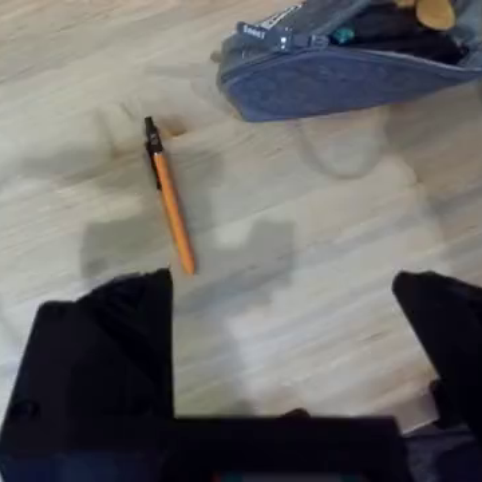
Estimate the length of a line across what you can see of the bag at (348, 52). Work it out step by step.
Physical size ≈ 24.1 cm
Edge pixels: (217, 73), (481, 32)
Size in pixels = sqrt((481 - 217)^2 + (73 - 32)^2) = 267 px
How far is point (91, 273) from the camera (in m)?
0.44
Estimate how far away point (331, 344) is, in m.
0.48
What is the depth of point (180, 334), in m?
0.46
